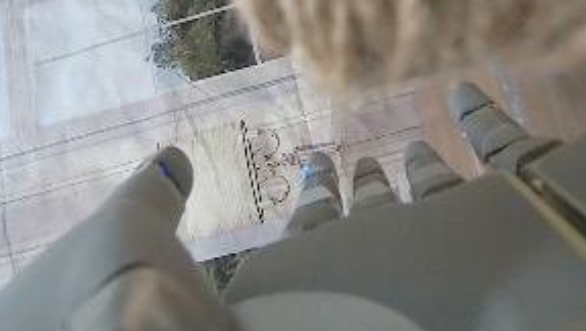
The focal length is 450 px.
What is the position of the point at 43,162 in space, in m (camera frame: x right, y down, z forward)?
(-0.306, -0.005, 0.549)

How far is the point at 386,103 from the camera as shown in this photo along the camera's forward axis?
1.745 ft

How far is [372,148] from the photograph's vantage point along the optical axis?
20.89 inches

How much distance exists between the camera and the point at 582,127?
0.652ft

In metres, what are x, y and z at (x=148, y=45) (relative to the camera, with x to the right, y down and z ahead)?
(-0.181, -0.138, 0.545)

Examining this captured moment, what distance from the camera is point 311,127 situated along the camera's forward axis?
0.53m

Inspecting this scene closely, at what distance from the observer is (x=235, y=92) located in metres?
0.54

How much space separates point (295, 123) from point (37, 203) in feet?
1.06

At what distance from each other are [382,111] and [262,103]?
141mm

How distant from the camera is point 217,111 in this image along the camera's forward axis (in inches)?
21.15

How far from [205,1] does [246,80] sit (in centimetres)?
10.8

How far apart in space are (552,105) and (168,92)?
0.43m

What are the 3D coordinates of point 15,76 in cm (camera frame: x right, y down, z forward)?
(-35.7, -10.6, 55.9)

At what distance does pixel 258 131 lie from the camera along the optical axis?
534 millimetres

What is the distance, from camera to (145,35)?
0.55 m

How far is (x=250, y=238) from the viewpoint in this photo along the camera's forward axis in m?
0.53

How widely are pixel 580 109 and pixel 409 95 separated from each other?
1.124 ft
